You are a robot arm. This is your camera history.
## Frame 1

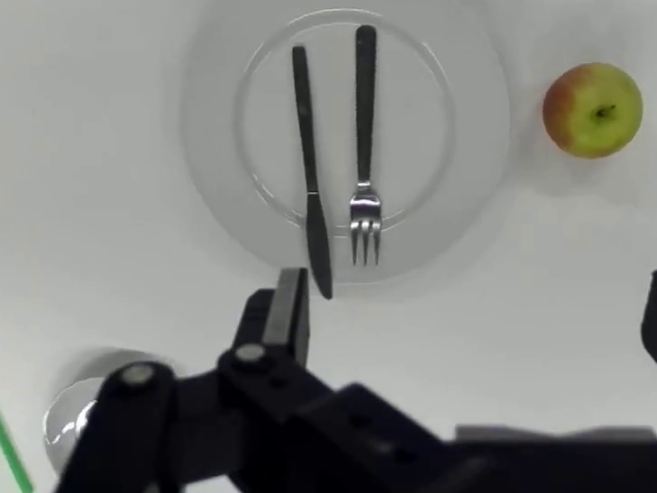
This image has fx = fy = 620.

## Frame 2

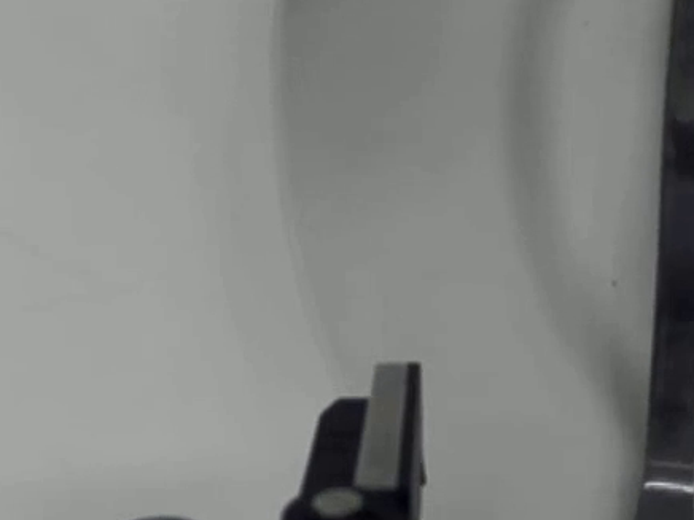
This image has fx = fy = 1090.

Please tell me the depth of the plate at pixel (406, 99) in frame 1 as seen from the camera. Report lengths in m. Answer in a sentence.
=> The plate at pixel (406, 99) in frame 1 lies at roughly 0.479m from the camera.
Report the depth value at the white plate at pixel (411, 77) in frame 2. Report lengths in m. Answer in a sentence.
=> The camera is separated from the white plate at pixel (411, 77) in frame 2 by 0.195m.
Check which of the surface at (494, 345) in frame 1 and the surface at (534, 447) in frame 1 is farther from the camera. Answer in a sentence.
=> Between the surface at (494, 345) in frame 1 and the surface at (534, 447) in frame 1, the greater distance from the camera belongs to the surface at (494, 345) in frame 1.
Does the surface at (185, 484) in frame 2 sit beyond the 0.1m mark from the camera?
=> Yes.
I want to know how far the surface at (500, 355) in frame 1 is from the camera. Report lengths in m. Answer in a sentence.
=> Seen from the camera, the surface at (500, 355) in frame 1 lies at a depth of 0.542m.
